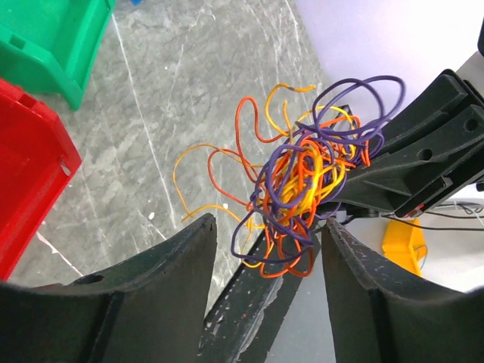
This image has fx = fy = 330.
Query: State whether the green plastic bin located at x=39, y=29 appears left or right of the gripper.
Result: To reach the green plastic bin located at x=39, y=29, the hand has to go left.
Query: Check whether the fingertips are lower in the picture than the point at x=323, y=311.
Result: No.
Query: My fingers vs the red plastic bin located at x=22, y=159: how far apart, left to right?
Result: The side offset from the fingertips to the red plastic bin located at x=22, y=159 works out to 20.0 cm left.
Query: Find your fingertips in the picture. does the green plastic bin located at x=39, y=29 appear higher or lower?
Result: The green plastic bin located at x=39, y=29 is higher in the picture.
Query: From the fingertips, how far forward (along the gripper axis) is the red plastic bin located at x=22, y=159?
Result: Looking down the gripper's axis, the fingertips are behind the red plastic bin located at x=22, y=159 by 9.2 cm.
